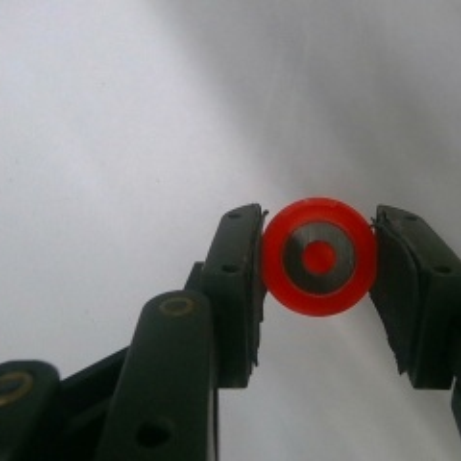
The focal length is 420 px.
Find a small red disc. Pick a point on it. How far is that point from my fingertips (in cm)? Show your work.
Where the fingertips would meet: pixel (318, 254), depth ~ 11.2 cm
Small red disc: pixel (317, 258), depth ~ 9.0 cm
Forward = object depth - fingertip depth = 9.0 - 11.2 = -2.2 cm
Right of the fingertips ~ -0.2 cm
Down from the fingertips ~ -0.1 cm
Total distance = sqrt(forward**2 + right**2 + down**2) = sqrt((-2.2)**2 + (-0.2)**2 + (-0.1)**2) = 2.2 cm
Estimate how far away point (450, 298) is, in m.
0.075
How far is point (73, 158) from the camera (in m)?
0.165
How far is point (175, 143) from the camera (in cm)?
16.5
